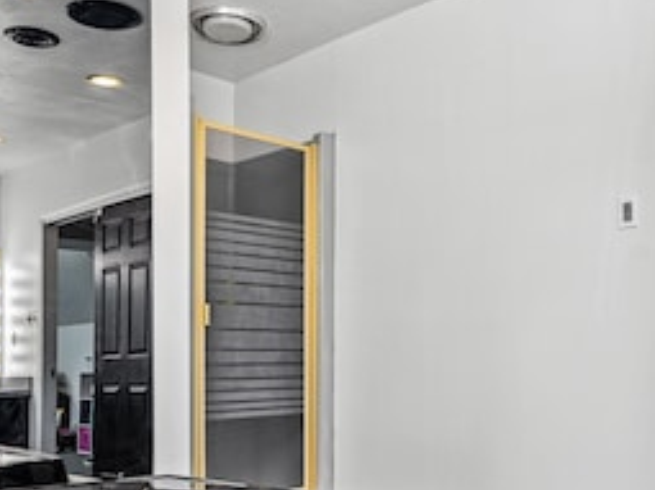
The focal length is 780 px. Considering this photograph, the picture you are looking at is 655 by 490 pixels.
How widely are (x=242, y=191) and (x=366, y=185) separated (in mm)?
508

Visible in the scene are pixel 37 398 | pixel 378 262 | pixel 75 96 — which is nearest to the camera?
pixel 37 398

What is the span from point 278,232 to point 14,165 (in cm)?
147

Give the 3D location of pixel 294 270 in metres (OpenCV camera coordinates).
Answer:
(-0.13, 0.12, 3.36)

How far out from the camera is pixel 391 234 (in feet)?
10.3

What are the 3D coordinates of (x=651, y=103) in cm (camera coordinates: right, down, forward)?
(99, -42, 243)

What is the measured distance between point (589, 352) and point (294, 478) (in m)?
1.41

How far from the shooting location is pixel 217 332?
10.1 feet

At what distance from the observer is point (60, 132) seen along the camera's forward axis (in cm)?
230

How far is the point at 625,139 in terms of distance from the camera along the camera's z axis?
8.08 feet

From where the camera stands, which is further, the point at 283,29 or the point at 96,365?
the point at 283,29

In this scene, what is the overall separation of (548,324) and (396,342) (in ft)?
2.24

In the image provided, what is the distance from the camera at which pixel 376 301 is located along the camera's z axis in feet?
10.3

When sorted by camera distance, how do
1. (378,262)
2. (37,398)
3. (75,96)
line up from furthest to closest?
1. (378,262)
2. (75,96)
3. (37,398)

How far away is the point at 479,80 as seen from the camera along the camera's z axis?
9.56 feet

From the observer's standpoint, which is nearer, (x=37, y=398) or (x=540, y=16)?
(x=37, y=398)

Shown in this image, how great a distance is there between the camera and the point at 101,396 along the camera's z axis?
7.82ft

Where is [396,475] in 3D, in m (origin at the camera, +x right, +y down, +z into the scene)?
(0.27, 0.91, 2.97)

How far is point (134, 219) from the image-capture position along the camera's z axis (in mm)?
2608

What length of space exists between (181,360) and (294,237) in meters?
0.89

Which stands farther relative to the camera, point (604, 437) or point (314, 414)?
point (314, 414)

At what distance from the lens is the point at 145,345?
261 cm

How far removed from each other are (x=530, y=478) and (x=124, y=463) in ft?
4.35
